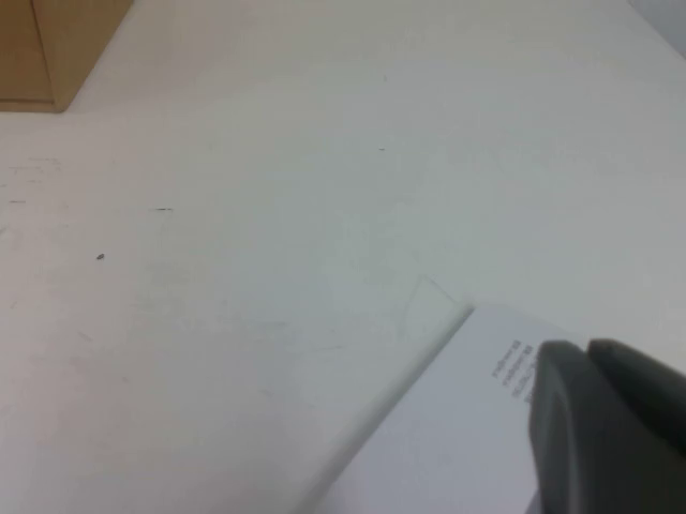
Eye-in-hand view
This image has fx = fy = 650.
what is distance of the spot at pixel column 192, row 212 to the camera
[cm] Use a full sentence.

From the lens, the spot at pixel column 192, row 212 is about 36.6 centimetres away.

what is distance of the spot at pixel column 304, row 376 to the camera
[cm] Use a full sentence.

From the lens, the spot at pixel column 304, row 376 is about 27.9 centimetres away.

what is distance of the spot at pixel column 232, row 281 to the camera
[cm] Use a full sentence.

From the lens, the spot at pixel column 232, row 281 is about 32.4 centimetres away.

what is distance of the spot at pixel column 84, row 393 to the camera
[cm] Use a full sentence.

From the lens, the spot at pixel column 84, row 393 is about 26.8 centimetres away.

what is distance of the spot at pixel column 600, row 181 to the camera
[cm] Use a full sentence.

From the lens, the spot at pixel column 600, row 181 is about 40.9 centimetres away.

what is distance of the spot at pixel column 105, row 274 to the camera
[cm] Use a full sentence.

From the lens, the spot at pixel column 105, row 274 is about 32.4 centimetres away.

